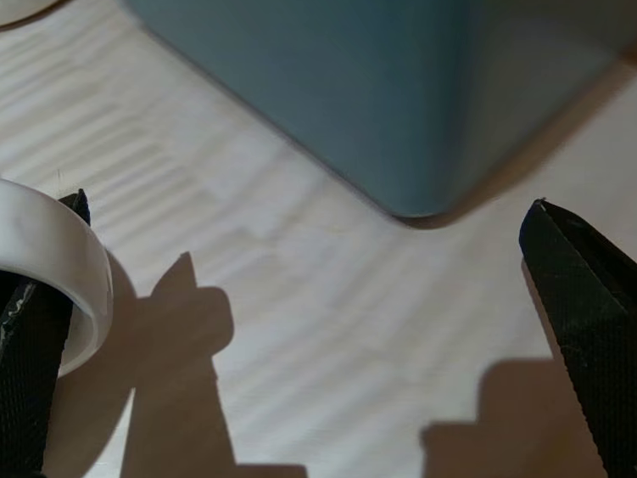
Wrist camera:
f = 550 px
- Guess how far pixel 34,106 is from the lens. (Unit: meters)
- 0.196 m
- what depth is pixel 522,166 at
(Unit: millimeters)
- 162 mm
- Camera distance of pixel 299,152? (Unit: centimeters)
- 17.1 cm
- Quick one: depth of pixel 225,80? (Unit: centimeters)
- 18.1 cm
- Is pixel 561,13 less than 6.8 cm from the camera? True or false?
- False
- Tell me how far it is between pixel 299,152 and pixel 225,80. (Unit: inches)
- 1.5 in
